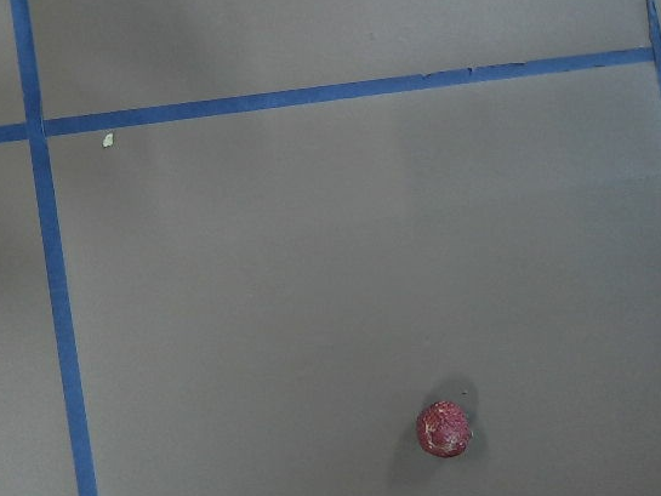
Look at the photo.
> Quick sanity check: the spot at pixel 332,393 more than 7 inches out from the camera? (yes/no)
yes
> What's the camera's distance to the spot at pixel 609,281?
14.3 inches
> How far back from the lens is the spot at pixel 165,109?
12.9 inches
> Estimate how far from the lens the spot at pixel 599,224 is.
14.4 inches
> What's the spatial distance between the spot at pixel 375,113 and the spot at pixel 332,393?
6.7 inches
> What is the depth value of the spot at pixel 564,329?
14.1 inches
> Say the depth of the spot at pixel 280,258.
13.1 inches
